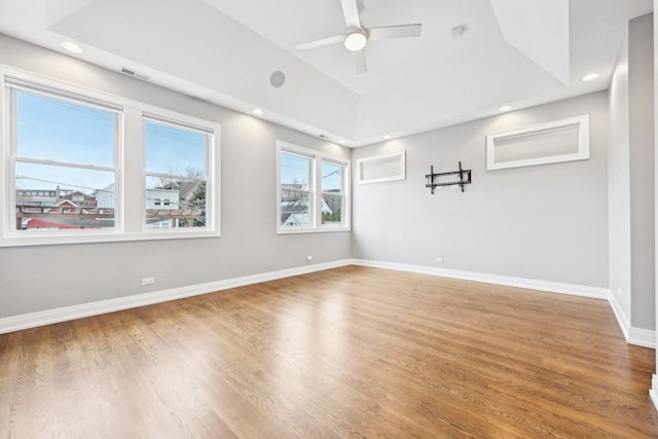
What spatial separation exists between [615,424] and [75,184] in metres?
5.08

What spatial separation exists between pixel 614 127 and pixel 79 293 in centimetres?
655

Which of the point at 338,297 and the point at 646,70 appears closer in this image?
the point at 646,70

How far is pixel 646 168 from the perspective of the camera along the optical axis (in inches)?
94.5

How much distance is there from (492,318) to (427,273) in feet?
7.83

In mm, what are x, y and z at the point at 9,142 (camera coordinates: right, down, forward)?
(-3248, -784, 2768)

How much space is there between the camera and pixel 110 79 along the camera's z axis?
3320 millimetres

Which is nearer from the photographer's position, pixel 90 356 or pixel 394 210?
pixel 90 356

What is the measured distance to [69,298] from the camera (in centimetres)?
303

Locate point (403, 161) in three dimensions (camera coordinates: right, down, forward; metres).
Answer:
(1.61, -1.24, 5.87)

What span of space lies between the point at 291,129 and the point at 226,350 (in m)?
4.24

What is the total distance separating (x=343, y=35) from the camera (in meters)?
2.96

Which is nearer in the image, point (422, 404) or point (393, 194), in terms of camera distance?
point (422, 404)

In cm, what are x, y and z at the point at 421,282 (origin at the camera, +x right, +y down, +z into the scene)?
(162, 111, 480)

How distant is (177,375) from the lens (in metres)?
1.94

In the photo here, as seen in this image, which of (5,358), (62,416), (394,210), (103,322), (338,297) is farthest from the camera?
(394,210)

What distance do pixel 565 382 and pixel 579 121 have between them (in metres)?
3.91

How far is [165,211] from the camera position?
3930 mm

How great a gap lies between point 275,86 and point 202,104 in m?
1.15

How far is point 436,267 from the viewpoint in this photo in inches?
212

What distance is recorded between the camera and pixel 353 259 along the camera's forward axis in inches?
268

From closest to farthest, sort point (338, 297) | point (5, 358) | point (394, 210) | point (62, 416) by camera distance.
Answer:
point (62, 416) < point (5, 358) < point (338, 297) < point (394, 210)

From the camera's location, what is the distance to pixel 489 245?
15.7 ft
